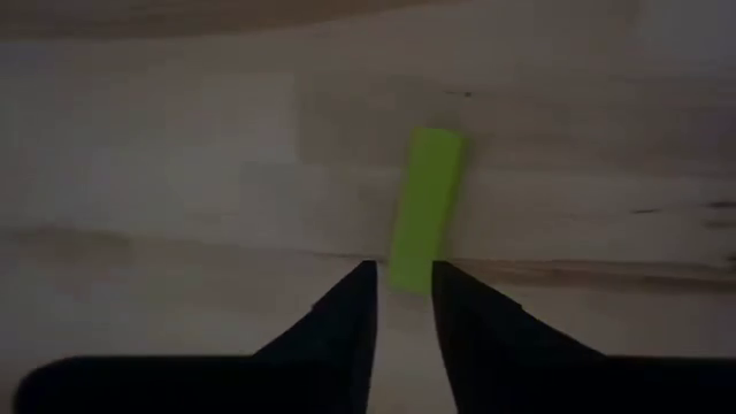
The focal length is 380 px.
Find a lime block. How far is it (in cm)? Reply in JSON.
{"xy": [426, 207], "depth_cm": 17.4}
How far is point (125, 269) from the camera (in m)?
0.230
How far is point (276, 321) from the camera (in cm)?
21.3
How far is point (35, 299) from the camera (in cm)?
24.9
